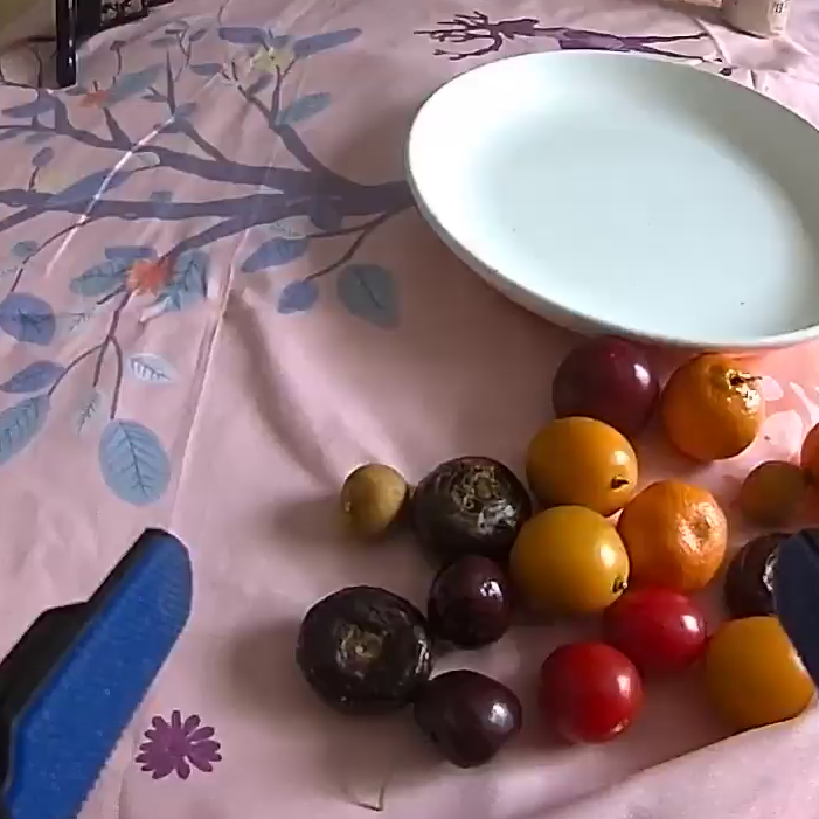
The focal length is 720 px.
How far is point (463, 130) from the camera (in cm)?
38.5
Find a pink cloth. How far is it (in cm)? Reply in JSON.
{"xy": [13, 312], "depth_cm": 29.9}
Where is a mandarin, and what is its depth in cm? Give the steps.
Position in the image: (714, 405)
Edges: (712, 354), (712, 462)
Span in the image = 462 - 354 = 108 px
Physical span ≈ 4.0 cm
Distance = focal length * physical span / span in the image = 720 * 4.0 / 108 = 26.7 cm
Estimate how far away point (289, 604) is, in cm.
21.6
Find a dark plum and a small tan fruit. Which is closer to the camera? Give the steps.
Dark plum: pixel (605, 384), depth ≈ 25.4 cm
Small tan fruit: pixel (375, 501), depth ≈ 22.7 cm
Depths: 22.7 < 25.4
Closer to the camera: small tan fruit
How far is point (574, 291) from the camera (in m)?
0.318
